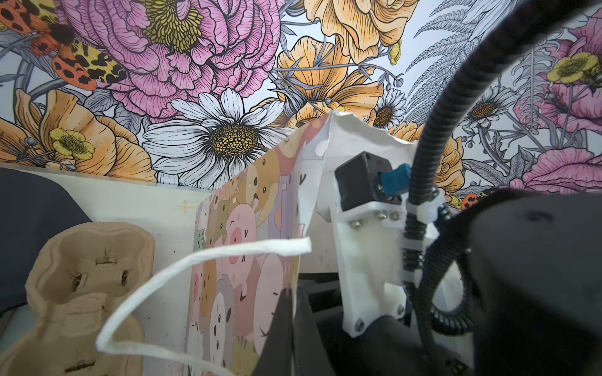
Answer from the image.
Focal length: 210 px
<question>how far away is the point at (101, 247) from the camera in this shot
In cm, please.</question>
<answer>27.8</answer>
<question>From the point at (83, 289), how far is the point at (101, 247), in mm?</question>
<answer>47</answer>
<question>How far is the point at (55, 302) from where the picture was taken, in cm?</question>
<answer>21.6</answer>
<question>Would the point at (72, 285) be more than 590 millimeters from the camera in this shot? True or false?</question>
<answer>False</answer>
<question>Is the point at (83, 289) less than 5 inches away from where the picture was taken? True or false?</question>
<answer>False</answer>
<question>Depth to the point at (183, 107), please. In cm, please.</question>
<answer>41.2</answer>
